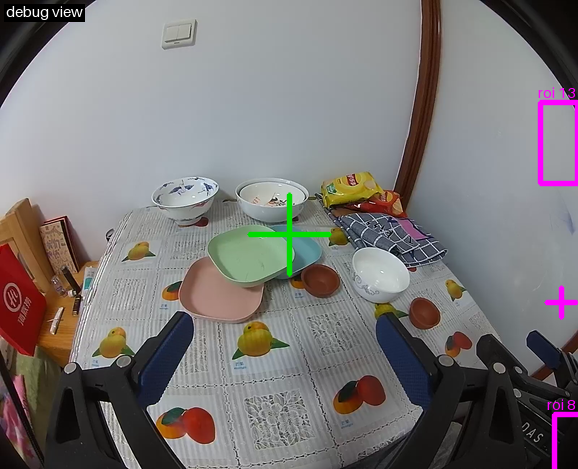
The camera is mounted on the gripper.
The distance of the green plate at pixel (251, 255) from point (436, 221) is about 66.2 cm.
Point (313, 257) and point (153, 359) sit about 41.2 cm from each other.
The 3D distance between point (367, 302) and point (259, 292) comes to 20.8 cm.
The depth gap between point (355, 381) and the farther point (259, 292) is 9.2 cm.
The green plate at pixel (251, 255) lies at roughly 42.0 cm from the camera.
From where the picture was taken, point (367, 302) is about 40.3 cm away.
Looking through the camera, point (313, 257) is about 46.4 cm away.
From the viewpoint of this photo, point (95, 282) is 34.6 cm away.
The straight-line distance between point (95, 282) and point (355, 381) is 53.3 cm.
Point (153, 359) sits 6.7 cm from the camera.
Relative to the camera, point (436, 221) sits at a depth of 65.8 cm.
